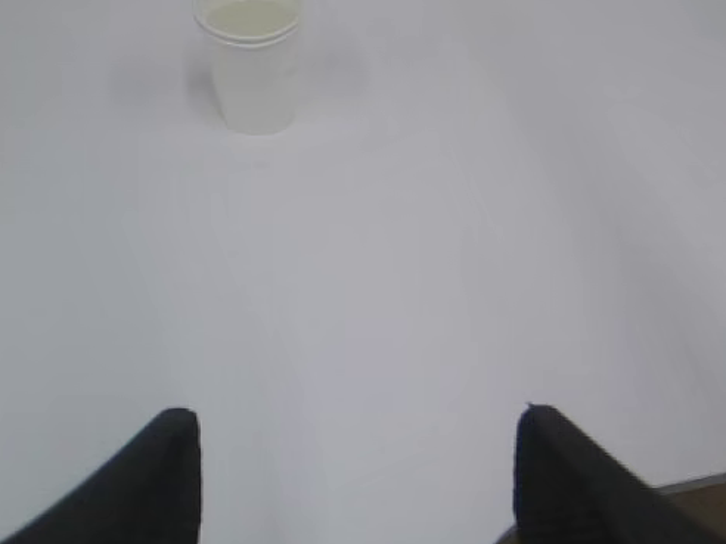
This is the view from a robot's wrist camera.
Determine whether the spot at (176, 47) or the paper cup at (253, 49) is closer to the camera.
The paper cup at (253, 49)
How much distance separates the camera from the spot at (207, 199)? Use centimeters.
46.8 centimetres
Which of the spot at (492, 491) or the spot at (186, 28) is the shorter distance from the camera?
The spot at (492, 491)
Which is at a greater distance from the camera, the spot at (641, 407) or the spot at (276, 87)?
The spot at (276, 87)
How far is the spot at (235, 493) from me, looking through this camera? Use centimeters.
35.4 centimetres
